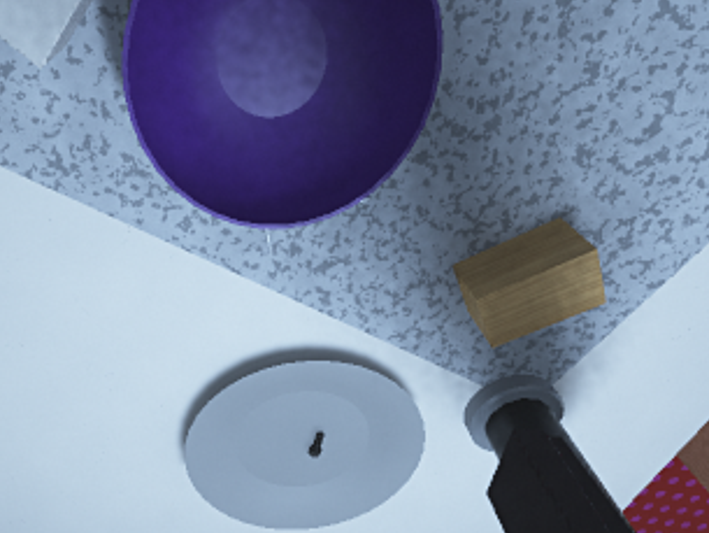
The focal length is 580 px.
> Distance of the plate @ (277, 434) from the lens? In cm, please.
The depth is 56.5 centimeters.
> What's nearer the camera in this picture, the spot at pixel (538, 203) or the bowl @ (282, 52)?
The bowl @ (282, 52) is nearer.
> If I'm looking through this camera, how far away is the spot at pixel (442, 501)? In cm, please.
It's about 67.0 centimeters away.
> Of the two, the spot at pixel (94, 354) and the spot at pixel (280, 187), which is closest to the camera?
The spot at pixel (280, 187) is closer.
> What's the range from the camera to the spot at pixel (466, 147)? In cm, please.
46.8 centimeters.
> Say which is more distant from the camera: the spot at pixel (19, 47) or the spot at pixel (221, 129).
I'd go with the spot at pixel (221, 129).
